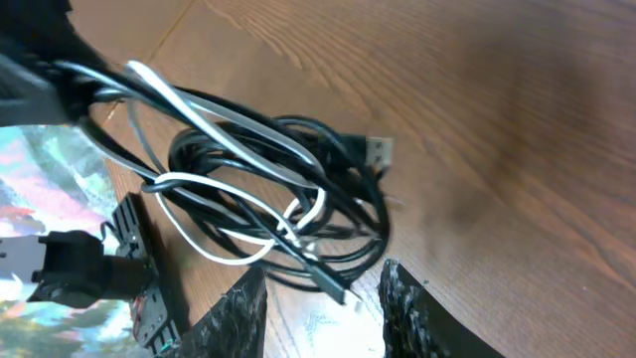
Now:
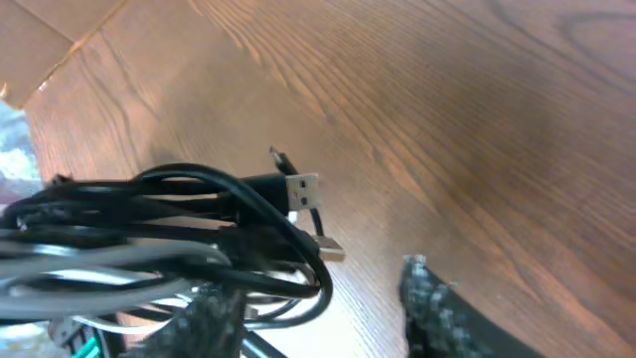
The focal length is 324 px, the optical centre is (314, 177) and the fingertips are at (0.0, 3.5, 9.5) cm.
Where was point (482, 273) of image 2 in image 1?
[560, 263]
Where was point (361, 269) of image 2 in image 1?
[420, 264]
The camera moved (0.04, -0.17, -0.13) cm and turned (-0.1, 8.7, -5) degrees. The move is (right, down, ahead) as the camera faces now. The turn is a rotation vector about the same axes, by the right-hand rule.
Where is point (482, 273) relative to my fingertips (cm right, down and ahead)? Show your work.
In image 1: (560, 263)
Lens distortion: small
With the camera's turn undone = (560, 263) rotated by (0.1, -8.7, 5) degrees = (483, 272)
Disparity in x = 483 - 482 = 1 px, too small to triangulate
Estimated depth ~ 28.5 cm
Right of the camera ~ 14.9 cm
Down from the camera ~ 8.6 cm
From the fingertips = (right, down, depth) - fingertips = (14.9, 8.6, 28.5) - (0.0, 3.5, 9.5) = (14.9, 5.1, 19.0) cm
Would the fingertips close on that exact spot? no
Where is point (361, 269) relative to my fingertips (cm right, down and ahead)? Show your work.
In image 1: (420, 264)
Lens distortion: small
With the camera's turn undone = (420, 264) rotated by (0.1, -8.7, 5) degrees = (360, 267)
Disparity in y = 267 - 269 = -2 px, too small to triangulate
Estimated depth ~ 32.7 cm
Right of the camera = (x - centre x) * depth / focal length = (361 - 314) * 32.7 / 324 = 4.7 cm
Down from the camera = (y - centre y) * depth / focal length = (269 - 177) * 32.7 / 324 = 9.3 cm
From the fingertips = (right, down, depth) - fingertips = (4.7, 9.3, 32.7) - (0.0, 3.5, 9.5) = (4.7, 5.8, 23.2) cm
Would the fingertips close on that exact spot? no
